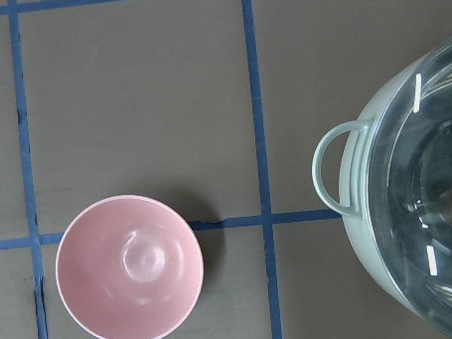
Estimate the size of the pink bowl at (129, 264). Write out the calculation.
True span ≈ 13.4 cm
Opposite edges: (76, 217), (181, 322)
Span in pixels = sqrt((181 - 76)^2 + (322 - 217)^2) = 148 px
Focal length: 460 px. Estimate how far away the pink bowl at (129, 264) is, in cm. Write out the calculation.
Depth = focal length * true span / span in pixels = 460 * 13.4 / 148 = 41.6 cm
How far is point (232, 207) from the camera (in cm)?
46.2
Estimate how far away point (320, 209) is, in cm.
45.7
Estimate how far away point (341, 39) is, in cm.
45.3
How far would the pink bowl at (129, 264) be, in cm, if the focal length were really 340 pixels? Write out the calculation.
Depth = focal length * true span / span in pixels = 340 * 13.4 / 148 = 30.8 cm
